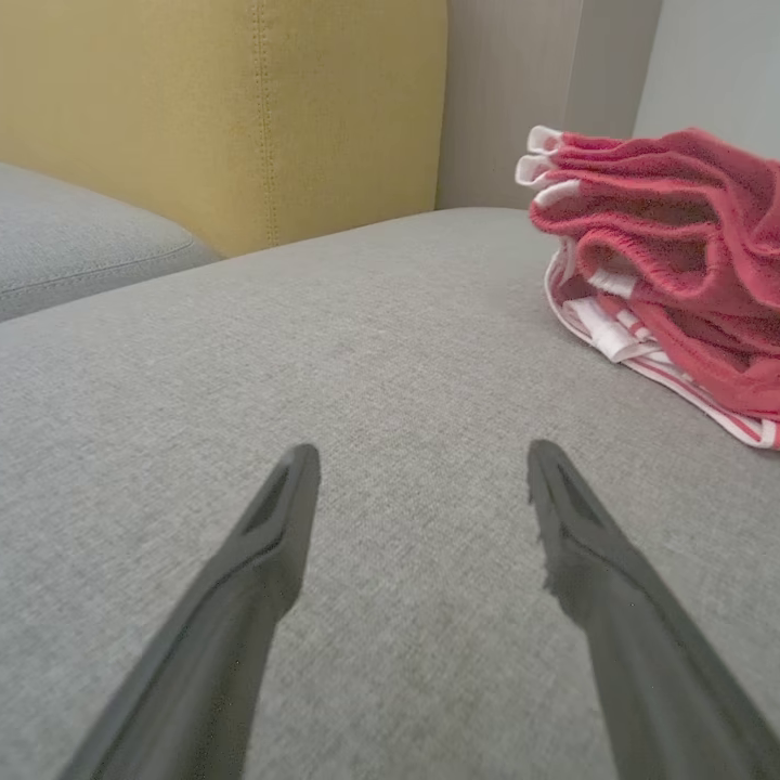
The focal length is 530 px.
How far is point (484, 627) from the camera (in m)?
0.132
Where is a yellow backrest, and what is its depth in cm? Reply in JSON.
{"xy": [181, 99], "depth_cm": 54.0}
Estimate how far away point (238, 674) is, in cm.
6.9
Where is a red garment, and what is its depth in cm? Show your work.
Pixel: (733, 272)
Opposite edges: (699, 408), (766, 159)
Apparent size = √((766 - 699)² + (408 - 159)²) = 258 px
Actual size ≈ 9.9 cm
Depth = focal length · actual size / apparent size = 530 · 9.9 / 258 = 20.3 cm
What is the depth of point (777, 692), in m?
0.129
